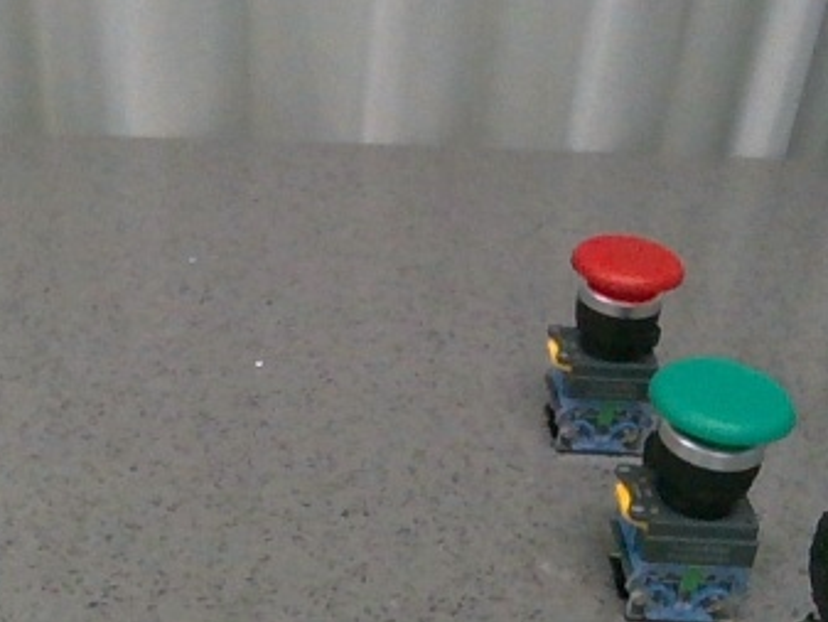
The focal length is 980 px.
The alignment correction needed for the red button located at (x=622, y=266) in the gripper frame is 4 inches right and 3 inches down.
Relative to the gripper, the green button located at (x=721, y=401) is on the right.
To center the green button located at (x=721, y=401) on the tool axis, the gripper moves 4 inches right and 3 inches down.
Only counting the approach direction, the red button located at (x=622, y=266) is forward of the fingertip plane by 9 inches.
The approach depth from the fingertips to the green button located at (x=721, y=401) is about 6 inches.
